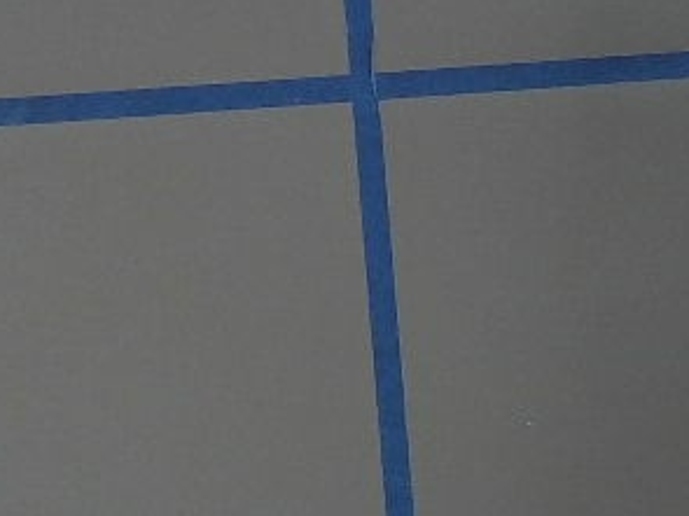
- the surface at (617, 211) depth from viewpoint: 0.394 metres
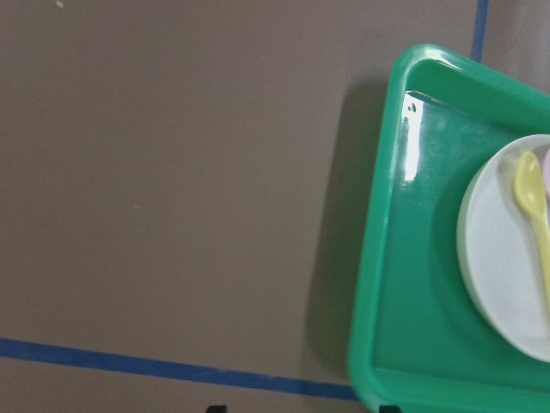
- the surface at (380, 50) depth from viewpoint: 0.311 metres
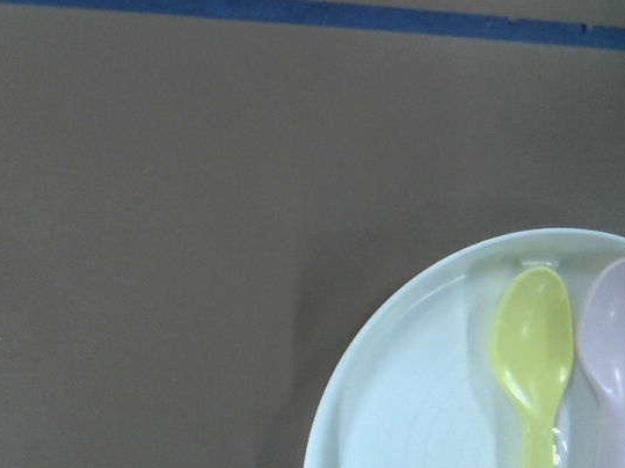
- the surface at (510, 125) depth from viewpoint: 0.214 metres
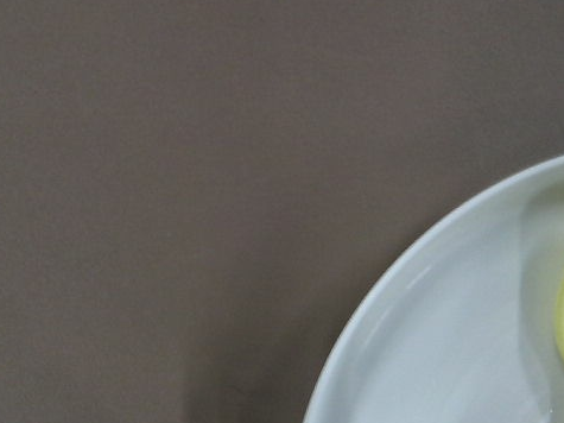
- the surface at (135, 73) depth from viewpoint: 0.138 metres
